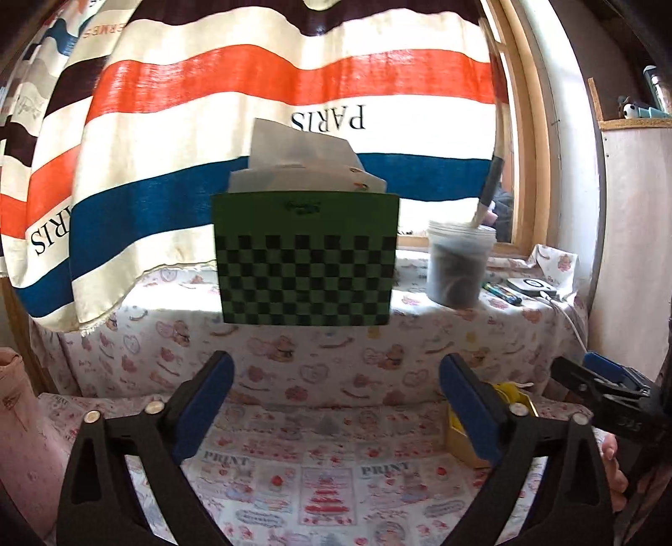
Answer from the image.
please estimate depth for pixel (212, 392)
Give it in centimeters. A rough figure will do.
8

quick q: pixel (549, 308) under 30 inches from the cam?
Yes

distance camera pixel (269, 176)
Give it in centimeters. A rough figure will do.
23

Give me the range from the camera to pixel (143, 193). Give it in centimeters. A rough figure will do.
21

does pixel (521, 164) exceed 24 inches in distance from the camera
No

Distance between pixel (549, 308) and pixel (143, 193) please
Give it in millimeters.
565

